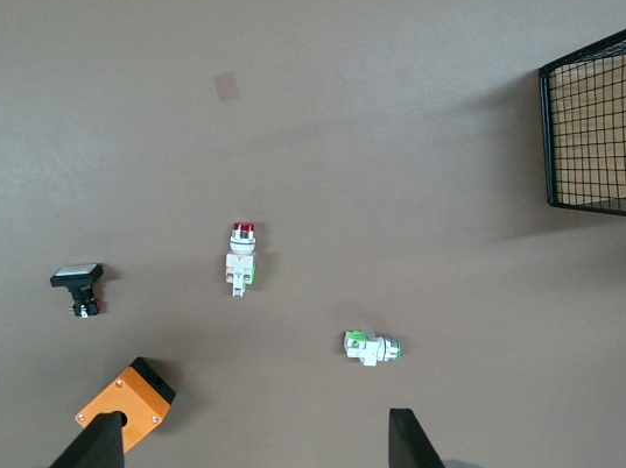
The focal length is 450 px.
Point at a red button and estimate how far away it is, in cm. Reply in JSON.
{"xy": [240, 259], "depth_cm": 50.8}
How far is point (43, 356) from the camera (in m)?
0.569
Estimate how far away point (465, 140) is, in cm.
51.2
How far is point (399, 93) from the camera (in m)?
0.505
